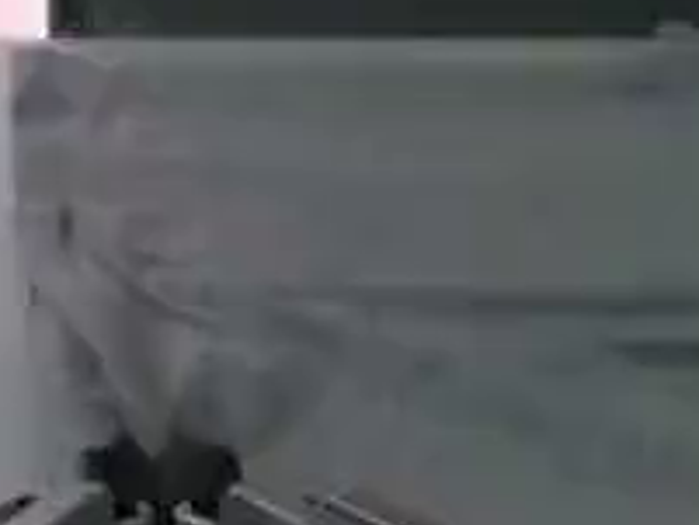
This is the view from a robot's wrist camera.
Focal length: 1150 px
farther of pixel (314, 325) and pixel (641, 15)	Pixel (641, 15)
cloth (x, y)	(363, 293)
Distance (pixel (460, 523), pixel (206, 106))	0.27 m
